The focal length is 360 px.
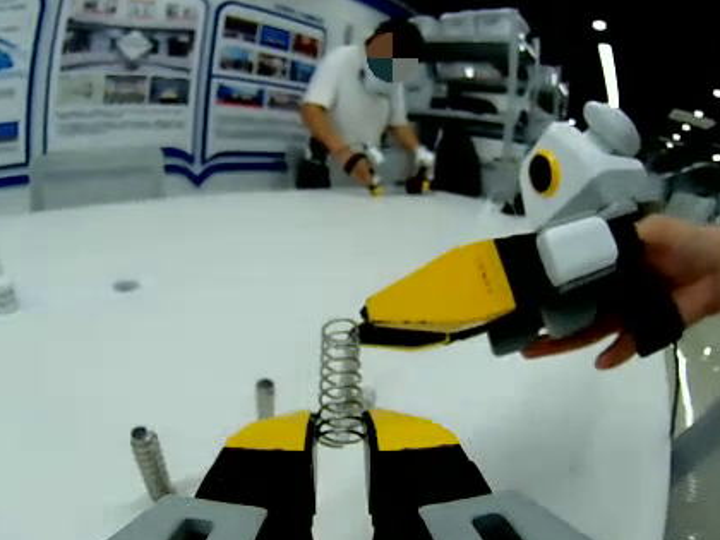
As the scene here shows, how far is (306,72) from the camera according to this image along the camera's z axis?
246.4 cm

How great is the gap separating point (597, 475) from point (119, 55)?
2370 mm

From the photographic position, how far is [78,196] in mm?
784

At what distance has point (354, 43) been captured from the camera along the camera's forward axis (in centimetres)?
269.0

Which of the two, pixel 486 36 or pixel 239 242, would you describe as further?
pixel 486 36

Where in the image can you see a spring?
(340, 372)

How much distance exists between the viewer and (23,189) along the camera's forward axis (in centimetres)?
128.9

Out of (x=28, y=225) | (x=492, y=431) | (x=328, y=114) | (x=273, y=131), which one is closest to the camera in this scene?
(x=492, y=431)

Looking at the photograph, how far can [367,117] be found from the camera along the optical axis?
4.853 ft

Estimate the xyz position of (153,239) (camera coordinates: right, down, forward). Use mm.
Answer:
(-386, -53, 602)

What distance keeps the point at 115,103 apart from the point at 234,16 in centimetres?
97.8

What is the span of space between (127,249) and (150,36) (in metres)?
1.821

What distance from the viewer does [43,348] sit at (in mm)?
247

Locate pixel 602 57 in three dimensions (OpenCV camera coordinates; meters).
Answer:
(3.358, -2.720, 3.448)

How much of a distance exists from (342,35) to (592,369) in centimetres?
305.6

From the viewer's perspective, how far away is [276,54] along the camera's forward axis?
220.9 centimetres

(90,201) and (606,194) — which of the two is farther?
(90,201)

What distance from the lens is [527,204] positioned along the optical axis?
20.8cm
